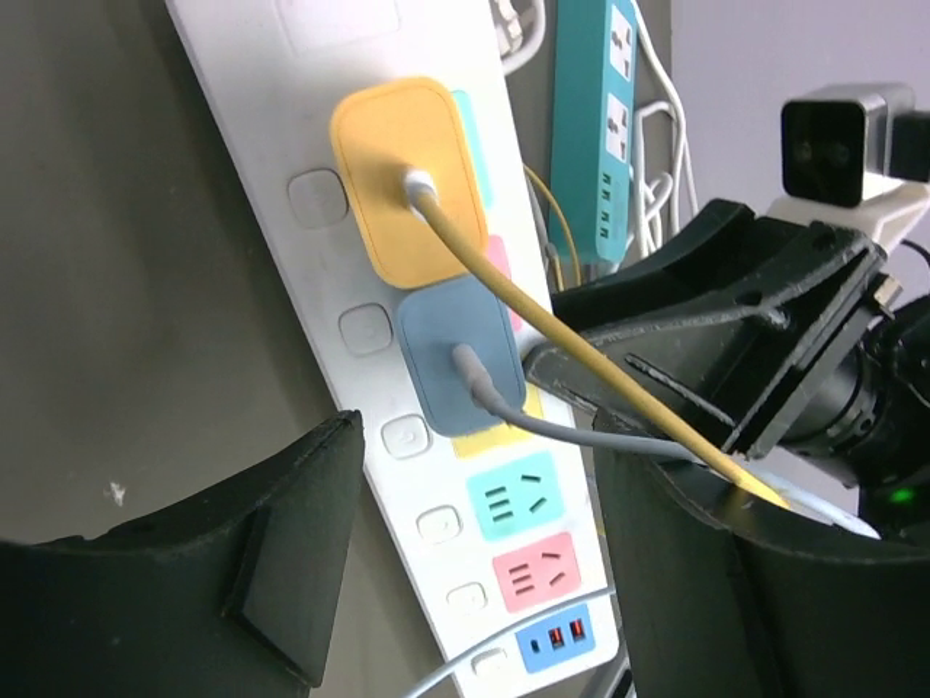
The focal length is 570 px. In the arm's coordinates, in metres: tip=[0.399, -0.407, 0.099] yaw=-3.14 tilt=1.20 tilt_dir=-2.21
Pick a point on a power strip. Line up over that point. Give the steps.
Power strip: at (592, 112)
Where the gripper would land: (459, 421)
Error right in the image ~ 0.176 m
Error up in the image ~ 0.147 m
Image right, in the arm's axes = (cos(yaw), sin(yaw)) = (cos(-3.14), sin(-3.14)) = (-1.000, -0.002)
Image up, in the arm's axes = (-sin(yaw), cos(yaw)) = (0.002, -1.000)
Move = error right * image right + error up * image up = 0.176 * (-1.000, -0.002) + 0.147 * (0.002, -1.000) = (-0.176, -0.147) m
Target = tip + move = (0.399, -0.407) + (-0.176, -0.147) = (0.223, -0.554) m
Distance to move = sqrt((-0.176)**2 + (-0.147)**2) = 0.229 m
Lined up already (within 0.02 m)? 0.229 >= 0.02, so no
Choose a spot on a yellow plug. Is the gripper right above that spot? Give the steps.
Yellow plug: at (398, 127)
Where the gripper would land: (459, 421)
Error right in the image ~ -0.027 m
Error up in the image ~ 0.069 m
Image right, in the arm's axes = (cos(yaw), sin(yaw)) = (cos(-3.14), sin(-3.14)) = (-1.000, -0.002)
Image up, in the arm's axes = (-sin(yaw), cos(yaw)) = (0.002, -1.000)
Move = error right * image right + error up * image up = -0.027 * (-1.000, -0.002) + 0.069 * (0.002, -1.000) = (0.027, -0.069) m
Target = tip + move = (0.399, -0.407) + (0.027, -0.069) = (0.426, -0.476) m
Distance to move = sqrt(0.027**2 + (-0.069)**2) = 0.074 m
Lined up (within 0.02 m)? 0.074 >= 0.02, so no
